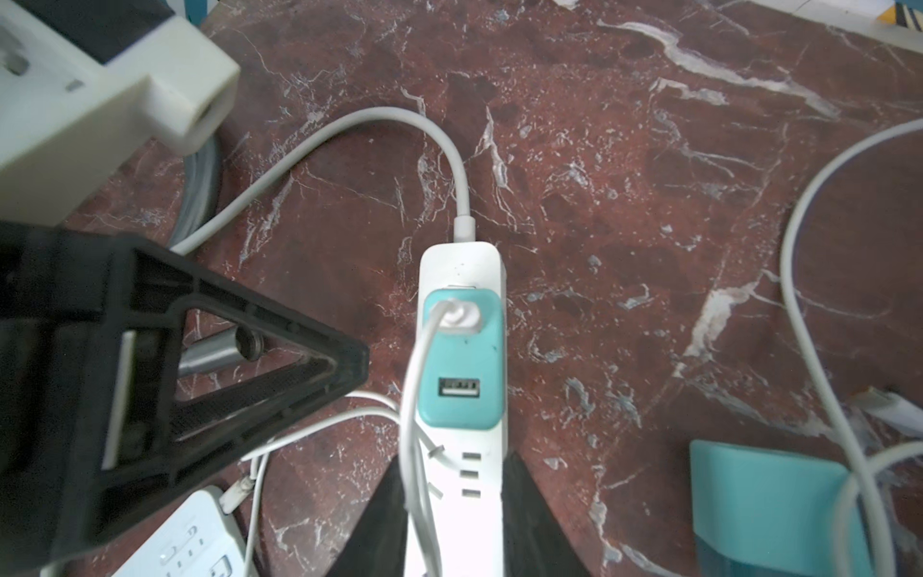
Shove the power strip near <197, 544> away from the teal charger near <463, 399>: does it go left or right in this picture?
left
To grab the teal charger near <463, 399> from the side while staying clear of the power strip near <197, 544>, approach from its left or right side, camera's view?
right
